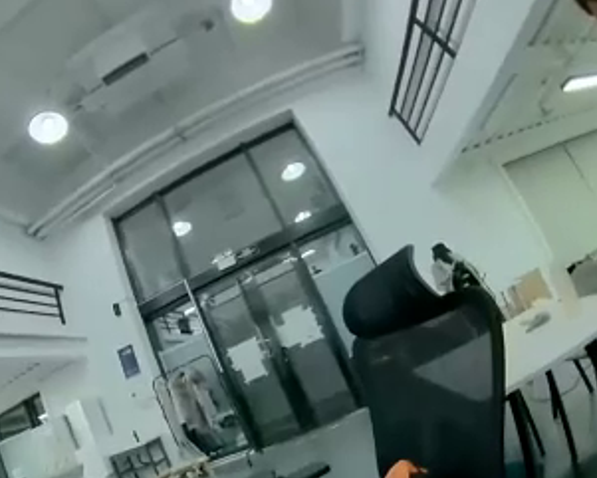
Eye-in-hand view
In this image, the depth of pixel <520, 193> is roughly 13.2 feet.
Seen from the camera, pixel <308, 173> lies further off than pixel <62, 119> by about 4.8 feet.
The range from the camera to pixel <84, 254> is 14.3 feet.
